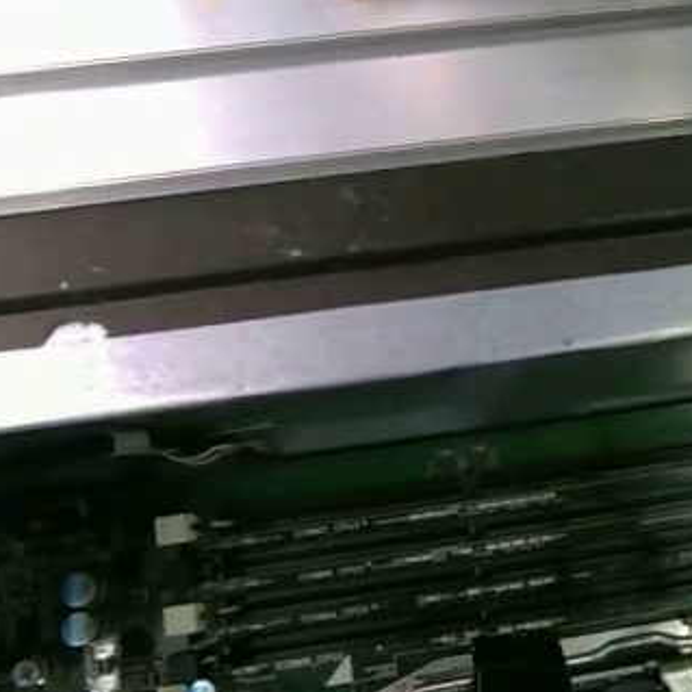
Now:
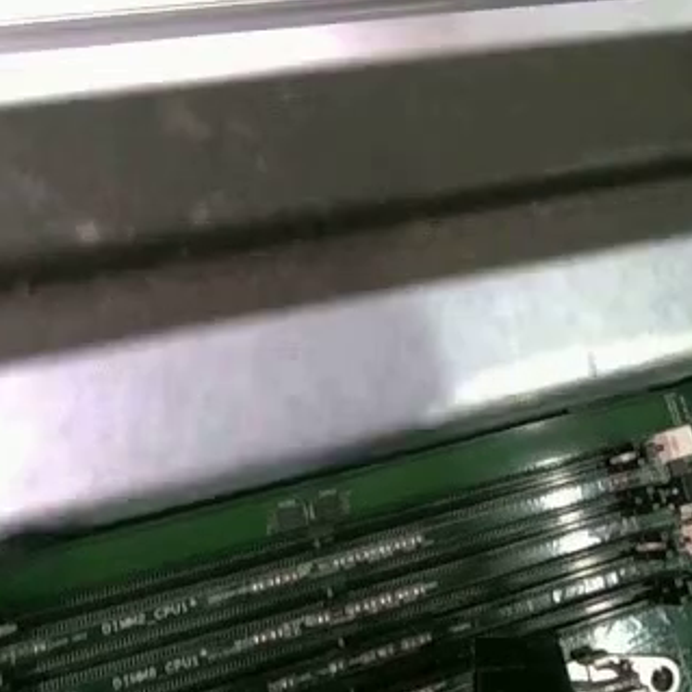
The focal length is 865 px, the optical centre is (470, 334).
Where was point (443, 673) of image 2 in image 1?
[563, 609]
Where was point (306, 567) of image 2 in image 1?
[456, 507]
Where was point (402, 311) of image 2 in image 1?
[459, 307]
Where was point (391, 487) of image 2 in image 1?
[532, 448]
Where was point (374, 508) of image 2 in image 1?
[516, 465]
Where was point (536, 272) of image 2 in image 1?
[540, 290]
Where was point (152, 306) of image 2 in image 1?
[327, 296]
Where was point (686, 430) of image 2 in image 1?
out of view
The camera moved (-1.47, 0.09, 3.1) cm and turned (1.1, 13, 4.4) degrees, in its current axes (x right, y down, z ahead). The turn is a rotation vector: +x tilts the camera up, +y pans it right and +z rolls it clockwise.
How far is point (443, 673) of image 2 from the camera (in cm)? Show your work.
Same point in image 1: (563, 609)
Lens distortion: small
Without the rotation = (563, 609) rotated by (-1.1, -13, -4.4) degrees = (388, 627)
Disparity in x = 388 - 443 = -55 px
Pixels from centre = 388 - 470 = -82 px
Depth = (focal length · move right - pixels from centre · move ahead) / disparity = (865 · (-1.47) - (-82) · 3.1) / (-55) = (-1271.55 - (-254.2)) / (-55) = -1017.35 / (-55) = 18.5 cm
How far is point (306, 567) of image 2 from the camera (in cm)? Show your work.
Same point in image 1: (456, 507)
Lens distortion: small
Without the rotation = (456, 507) rotated by (-1.1, -13, -4.4) degrees = (270, 538)
Disparity in x = 270 - 306 = -36 px
Pixels from centre = 270 - 470 = -200 px
Depth = (focal length · move right - pixels from centre · move ahead) / disparity = (865 · (-1.47) - (-200) · 3.1) / (-36) = (-1271.55 - (-620)) / (-36) = -651.55 / (-36) = 18.1 cm
